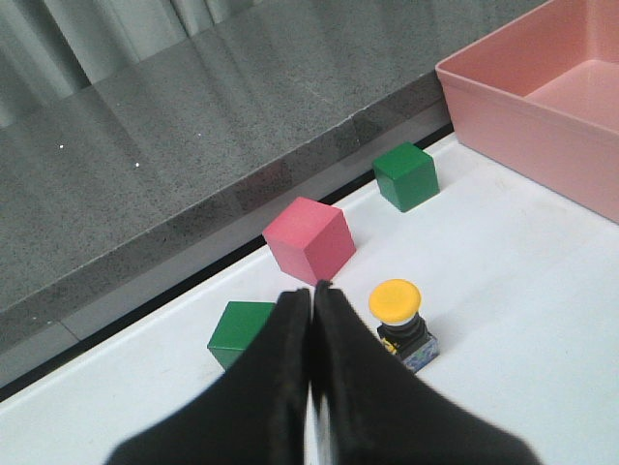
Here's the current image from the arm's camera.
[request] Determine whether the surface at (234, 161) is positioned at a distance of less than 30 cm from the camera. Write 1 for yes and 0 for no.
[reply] 0
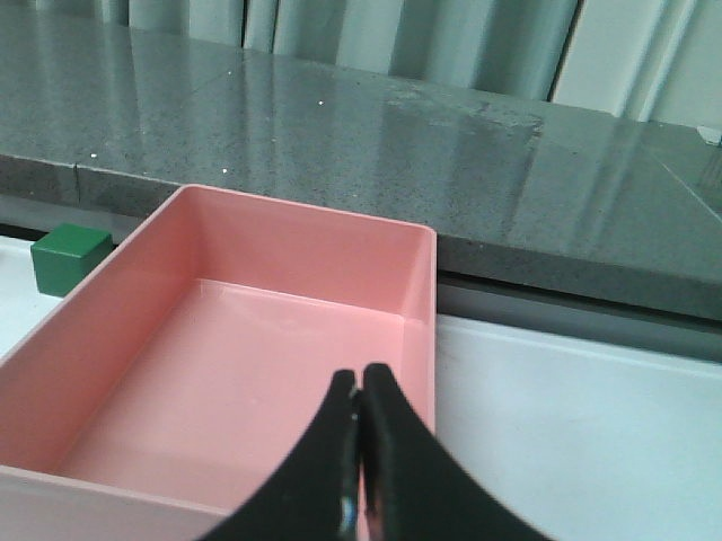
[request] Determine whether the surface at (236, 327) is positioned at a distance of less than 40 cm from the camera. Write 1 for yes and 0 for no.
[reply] 0
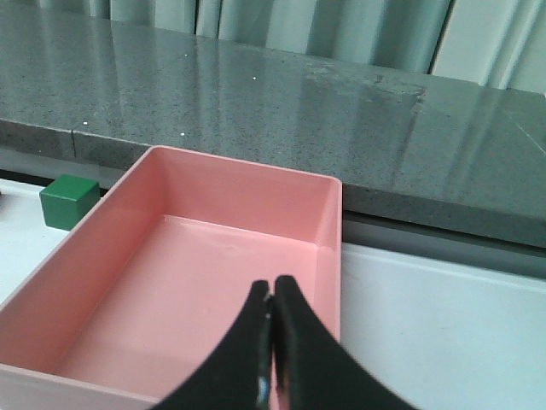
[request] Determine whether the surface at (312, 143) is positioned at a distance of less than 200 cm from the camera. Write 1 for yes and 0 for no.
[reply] 1
